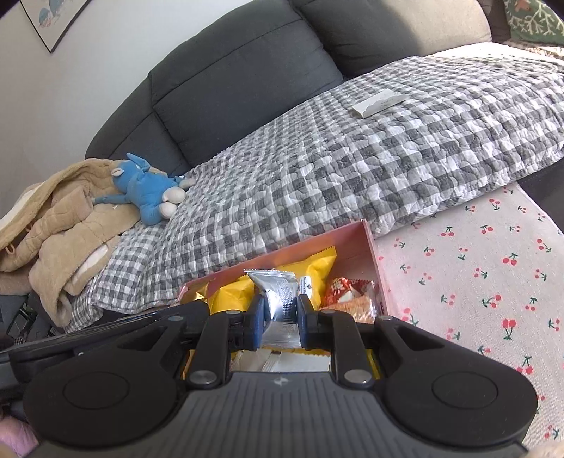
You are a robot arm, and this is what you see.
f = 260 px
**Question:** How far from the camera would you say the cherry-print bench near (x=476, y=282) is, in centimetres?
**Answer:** 17.6 cm

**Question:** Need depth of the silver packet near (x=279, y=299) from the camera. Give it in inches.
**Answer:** 5.6 in

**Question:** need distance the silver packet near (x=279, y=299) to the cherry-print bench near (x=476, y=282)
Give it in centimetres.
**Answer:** 17.2 cm

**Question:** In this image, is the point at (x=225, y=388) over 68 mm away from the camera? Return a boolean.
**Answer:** false

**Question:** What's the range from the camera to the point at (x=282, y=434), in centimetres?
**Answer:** 3.6 cm

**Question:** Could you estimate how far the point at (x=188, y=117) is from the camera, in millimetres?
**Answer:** 731 mm

